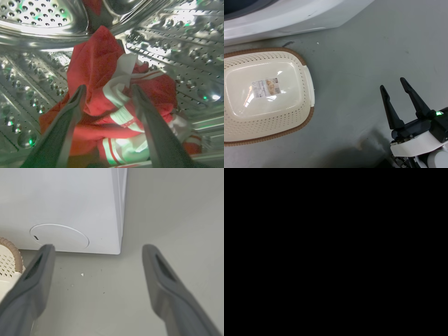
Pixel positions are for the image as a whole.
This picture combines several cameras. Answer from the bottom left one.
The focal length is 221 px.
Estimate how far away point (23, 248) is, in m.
0.485
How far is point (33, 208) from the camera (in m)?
0.343
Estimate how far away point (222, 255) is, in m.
0.451
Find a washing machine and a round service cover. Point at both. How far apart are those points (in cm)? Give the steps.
Washing machine: at (60, 168), depth ≈ 26.6 cm
Round service cover: at (59, 236), depth ≈ 41.0 cm
Difference across the image ≈ 8.4 cm
Depth difference = 41.0 − 26.6 = 14.4 cm
Straight-line distance = √(difference across the image² + depth difference²) = √(8.4² + 14.4²) = 16.7 cm
